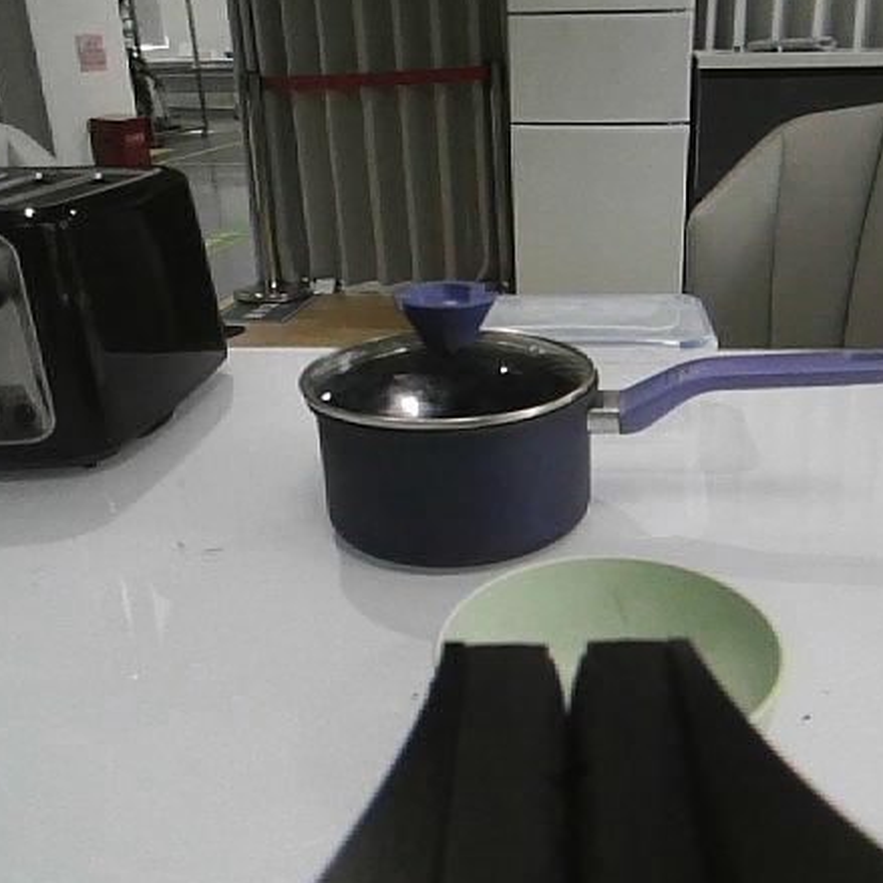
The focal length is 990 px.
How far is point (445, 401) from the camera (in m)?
0.575
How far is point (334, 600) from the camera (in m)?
0.528
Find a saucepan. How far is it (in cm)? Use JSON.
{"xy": [455, 425], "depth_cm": 51.9}
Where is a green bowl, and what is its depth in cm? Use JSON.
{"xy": [570, 602], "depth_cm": 44.5}
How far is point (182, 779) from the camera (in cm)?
40.1
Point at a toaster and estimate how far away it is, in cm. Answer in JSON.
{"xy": [65, 314], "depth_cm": 64.4}
